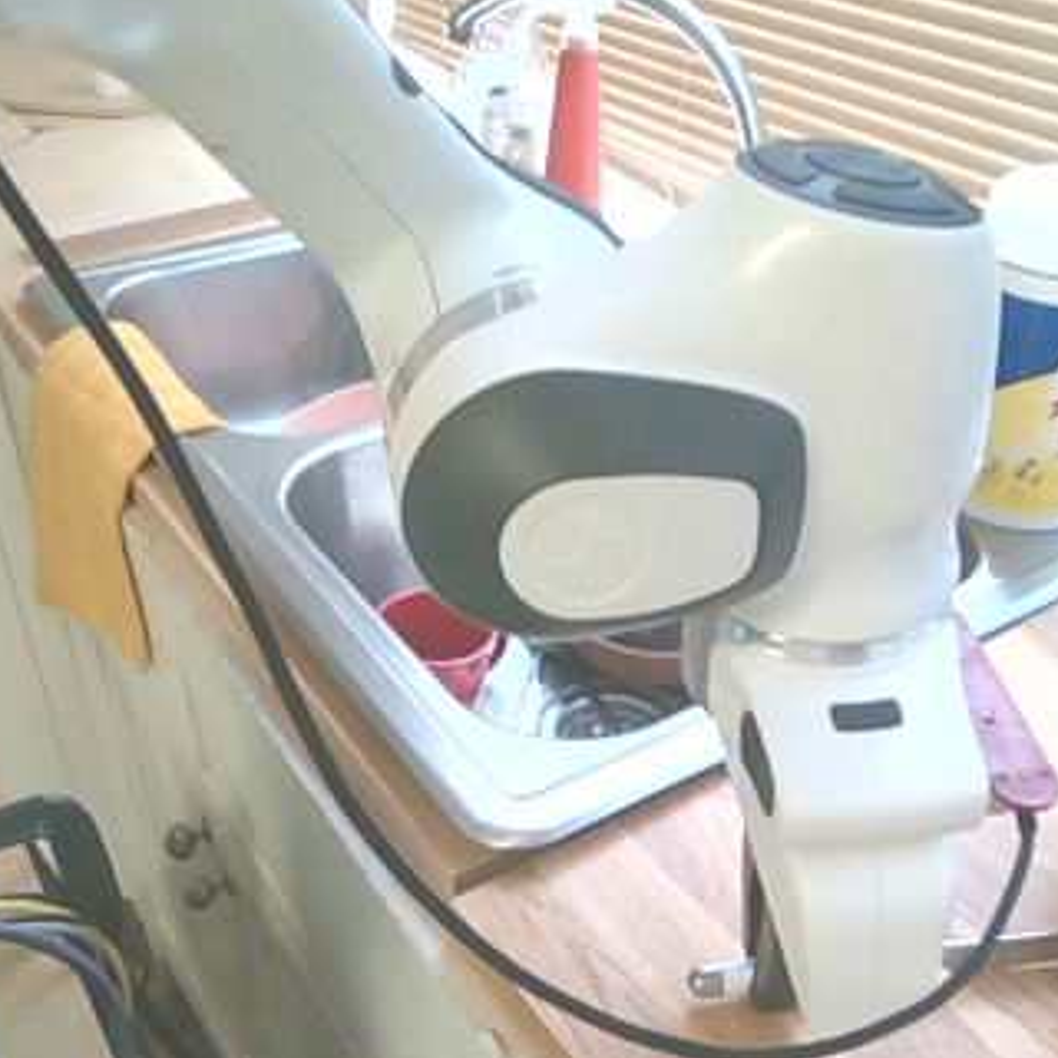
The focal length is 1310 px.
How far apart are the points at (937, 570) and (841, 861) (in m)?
0.092
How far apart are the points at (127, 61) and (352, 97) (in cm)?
6.5
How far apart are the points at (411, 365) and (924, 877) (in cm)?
21.2
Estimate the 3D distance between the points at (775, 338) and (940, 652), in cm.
12.5
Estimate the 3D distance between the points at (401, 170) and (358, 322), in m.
0.053
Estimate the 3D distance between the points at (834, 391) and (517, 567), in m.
0.096
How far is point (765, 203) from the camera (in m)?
0.336
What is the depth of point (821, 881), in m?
0.387
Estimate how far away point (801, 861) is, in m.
0.389
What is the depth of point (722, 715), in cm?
42.1
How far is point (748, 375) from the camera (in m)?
0.341
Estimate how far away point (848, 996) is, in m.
0.403
